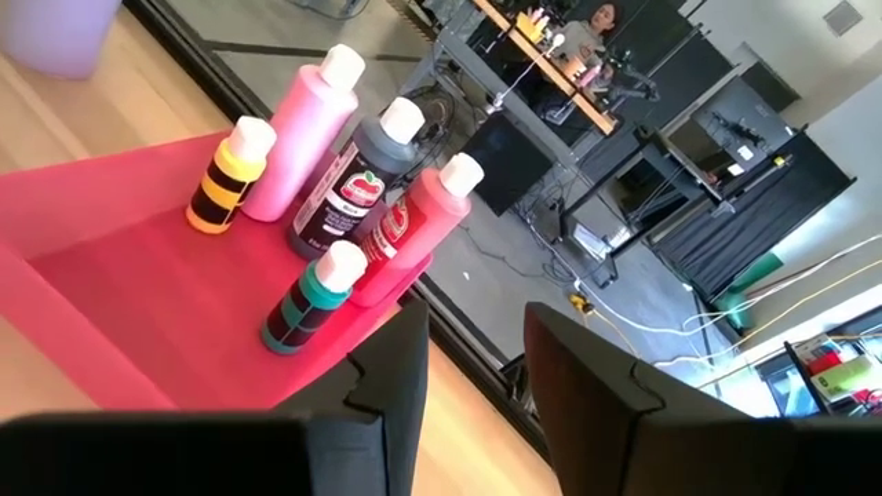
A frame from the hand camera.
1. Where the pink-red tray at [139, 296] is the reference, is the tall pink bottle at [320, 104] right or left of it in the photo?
right
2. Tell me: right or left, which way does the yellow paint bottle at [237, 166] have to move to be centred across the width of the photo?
right
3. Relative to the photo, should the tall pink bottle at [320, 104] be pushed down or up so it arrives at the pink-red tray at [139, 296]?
down
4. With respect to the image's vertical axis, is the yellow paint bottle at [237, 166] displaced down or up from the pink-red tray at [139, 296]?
up
